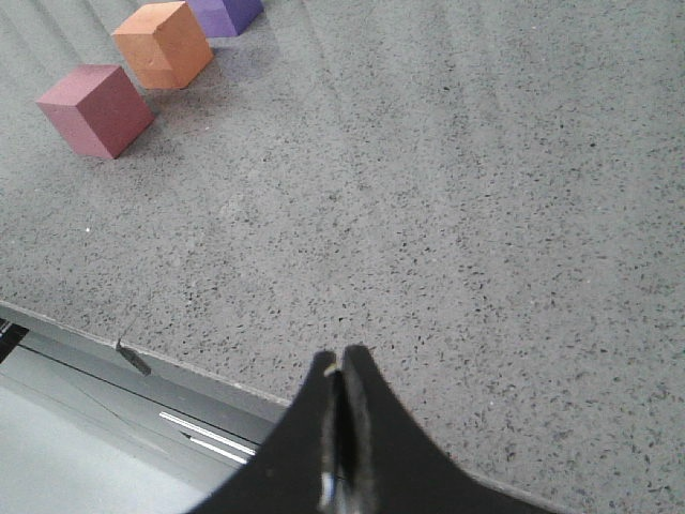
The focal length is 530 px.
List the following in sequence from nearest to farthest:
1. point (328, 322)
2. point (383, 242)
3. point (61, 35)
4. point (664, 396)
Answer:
point (664, 396)
point (328, 322)
point (383, 242)
point (61, 35)

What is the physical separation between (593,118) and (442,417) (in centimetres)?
22.5

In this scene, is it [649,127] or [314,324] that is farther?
[649,127]

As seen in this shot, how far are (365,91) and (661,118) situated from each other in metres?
0.217

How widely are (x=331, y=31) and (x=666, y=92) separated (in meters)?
0.312

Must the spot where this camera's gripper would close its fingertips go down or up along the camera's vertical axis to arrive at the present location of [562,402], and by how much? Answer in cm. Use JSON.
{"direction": "down", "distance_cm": 3.8}

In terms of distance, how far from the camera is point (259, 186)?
398 millimetres

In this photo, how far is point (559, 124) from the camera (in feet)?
1.155

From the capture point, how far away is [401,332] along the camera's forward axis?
28.0 cm

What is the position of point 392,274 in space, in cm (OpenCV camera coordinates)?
(3.1, 1.8, 30.8)

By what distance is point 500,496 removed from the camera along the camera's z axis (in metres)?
0.219

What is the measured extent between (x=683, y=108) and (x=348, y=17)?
0.329m

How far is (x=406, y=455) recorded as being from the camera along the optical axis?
0.073 m

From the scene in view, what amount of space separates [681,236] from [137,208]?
0.368 meters

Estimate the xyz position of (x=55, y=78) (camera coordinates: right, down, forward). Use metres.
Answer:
(-0.341, -0.199, 0.639)

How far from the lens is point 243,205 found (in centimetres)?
38.8

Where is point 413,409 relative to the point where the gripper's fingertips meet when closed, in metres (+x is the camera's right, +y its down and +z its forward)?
(0.032, 0.046, 0.134)

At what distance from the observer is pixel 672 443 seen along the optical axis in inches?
8.36

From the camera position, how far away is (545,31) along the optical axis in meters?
0.427

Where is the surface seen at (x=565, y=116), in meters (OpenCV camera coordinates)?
(0.152, -0.086, 0.356)

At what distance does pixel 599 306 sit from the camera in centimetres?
25.9

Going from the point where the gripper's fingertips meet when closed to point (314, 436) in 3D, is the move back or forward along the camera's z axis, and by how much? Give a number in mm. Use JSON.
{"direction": "back", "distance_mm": 38}

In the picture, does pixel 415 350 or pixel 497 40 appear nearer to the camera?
pixel 415 350

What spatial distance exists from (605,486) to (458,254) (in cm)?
13.5

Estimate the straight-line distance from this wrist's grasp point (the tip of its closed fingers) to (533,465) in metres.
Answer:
0.144

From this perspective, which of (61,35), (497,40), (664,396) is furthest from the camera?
(61,35)

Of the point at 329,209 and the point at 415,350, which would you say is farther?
the point at 329,209
